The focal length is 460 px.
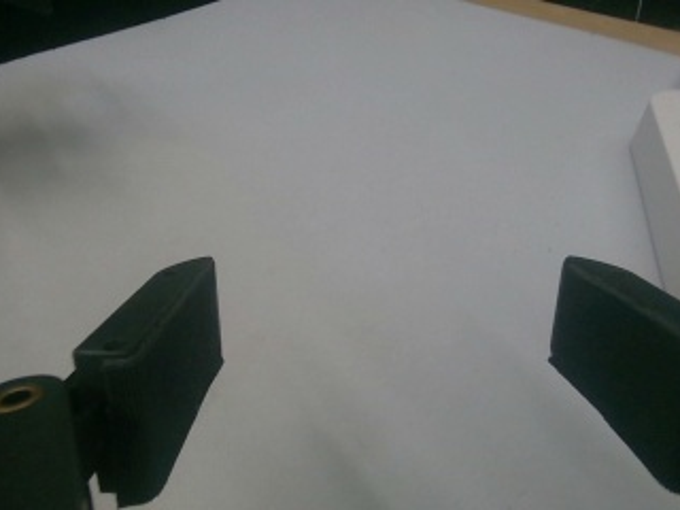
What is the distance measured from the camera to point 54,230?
0.274 metres

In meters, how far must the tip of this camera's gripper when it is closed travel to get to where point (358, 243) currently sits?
0.133

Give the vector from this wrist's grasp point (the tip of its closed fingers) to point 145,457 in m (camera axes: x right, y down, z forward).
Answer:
(-0.036, 0.023, -0.046)

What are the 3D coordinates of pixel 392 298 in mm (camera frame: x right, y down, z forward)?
(24, 20, 216)

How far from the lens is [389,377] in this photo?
0.618 feet

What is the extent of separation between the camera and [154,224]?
10.67 inches

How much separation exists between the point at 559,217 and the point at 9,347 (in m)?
0.281

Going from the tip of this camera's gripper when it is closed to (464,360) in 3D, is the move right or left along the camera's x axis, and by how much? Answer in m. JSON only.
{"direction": "right", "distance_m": 0.044}

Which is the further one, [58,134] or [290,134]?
[58,134]

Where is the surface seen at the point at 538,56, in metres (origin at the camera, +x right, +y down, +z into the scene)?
(0.162, -0.163, 0.377)

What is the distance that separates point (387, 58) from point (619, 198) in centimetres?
23.6

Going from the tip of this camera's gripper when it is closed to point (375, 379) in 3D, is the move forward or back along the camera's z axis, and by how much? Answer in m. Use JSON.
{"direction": "forward", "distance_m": 0.075}

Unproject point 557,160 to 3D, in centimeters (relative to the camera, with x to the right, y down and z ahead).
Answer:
(13.1, -5.7, 27.9)

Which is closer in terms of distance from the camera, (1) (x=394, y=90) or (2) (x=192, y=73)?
(1) (x=394, y=90)

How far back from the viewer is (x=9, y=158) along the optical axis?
341mm

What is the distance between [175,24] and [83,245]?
0.372 meters

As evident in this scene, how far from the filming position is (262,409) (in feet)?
0.600

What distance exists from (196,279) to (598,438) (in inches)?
6.11

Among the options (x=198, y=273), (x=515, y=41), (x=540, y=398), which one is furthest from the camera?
(x=515, y=41)

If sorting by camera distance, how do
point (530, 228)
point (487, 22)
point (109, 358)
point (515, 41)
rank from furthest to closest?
point (487, 22), point (515, 41), point (530, 228), point (109, 358)

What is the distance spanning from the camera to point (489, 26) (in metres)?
0.426

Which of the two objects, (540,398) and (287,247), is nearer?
(540,398)

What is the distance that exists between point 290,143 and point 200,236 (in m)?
0.101

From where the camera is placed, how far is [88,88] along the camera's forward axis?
418 millimetres

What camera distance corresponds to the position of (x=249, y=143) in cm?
32.6

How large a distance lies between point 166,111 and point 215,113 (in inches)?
1.72

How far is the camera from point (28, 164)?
33.2 centimetres
